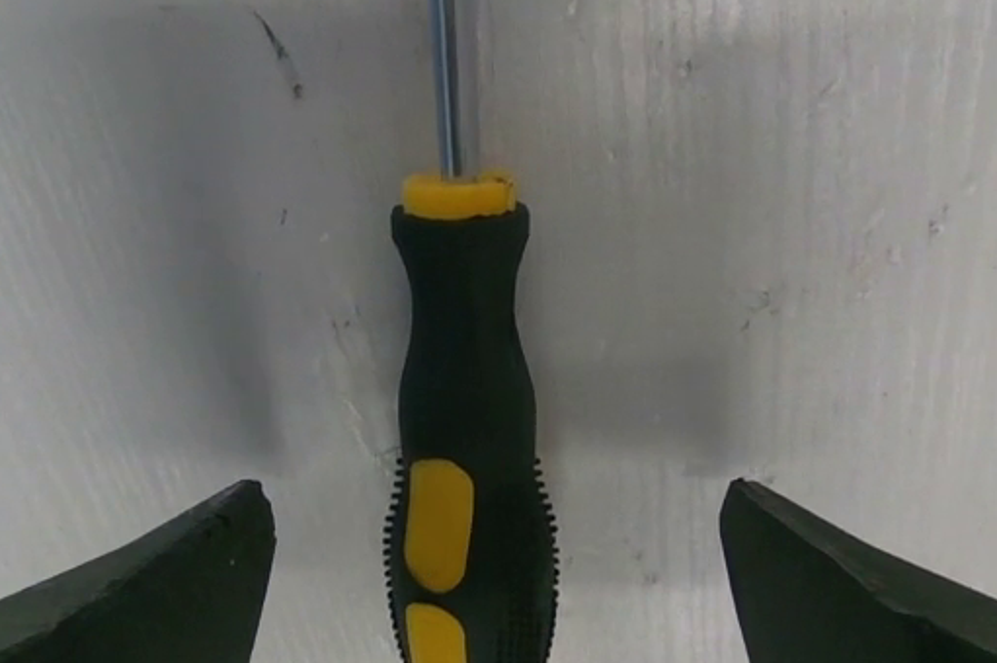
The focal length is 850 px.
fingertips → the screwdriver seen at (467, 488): 1.8 cm
